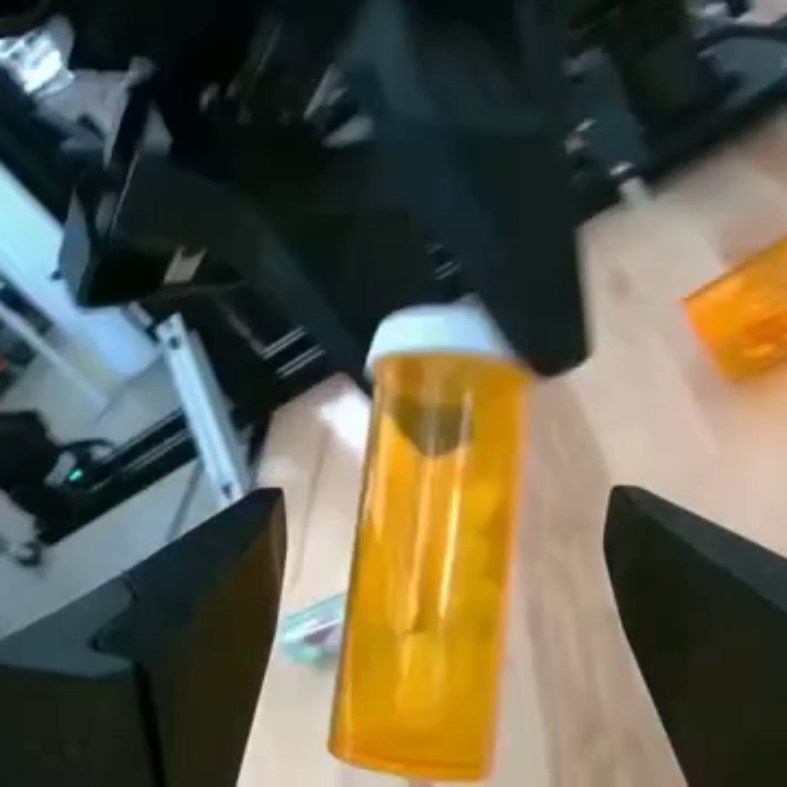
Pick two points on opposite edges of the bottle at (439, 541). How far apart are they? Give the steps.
True size ≈ 2.1 cm
Edges: (359, 533), (510, 548)
Size in the image = √((510 - 359)² + (548 - 533)²) = 152 px
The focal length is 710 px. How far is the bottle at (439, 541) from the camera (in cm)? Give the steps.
Depth = focal length · true size / size in the image = 710 · 2.1 / 152 = 9.8 cm
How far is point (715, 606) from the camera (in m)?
0.077
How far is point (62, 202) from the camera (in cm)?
47.5
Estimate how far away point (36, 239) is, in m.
3.895
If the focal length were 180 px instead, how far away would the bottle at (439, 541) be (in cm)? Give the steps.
Depth = focal length · true size / size in the image = 180 · 2.1 / 152 = 2.5 cm
